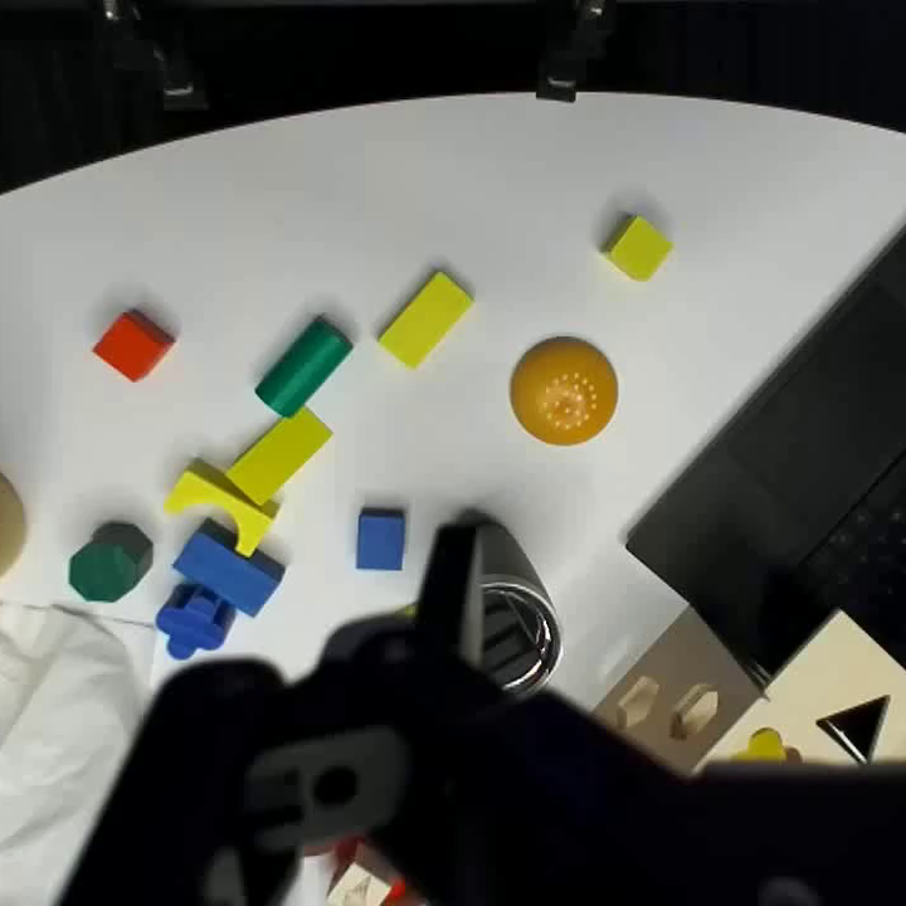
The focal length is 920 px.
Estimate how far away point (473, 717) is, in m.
0.095
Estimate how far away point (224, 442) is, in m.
0.594
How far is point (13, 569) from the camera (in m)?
0.589
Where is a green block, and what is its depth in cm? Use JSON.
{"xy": [320, 350], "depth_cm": 56.6}
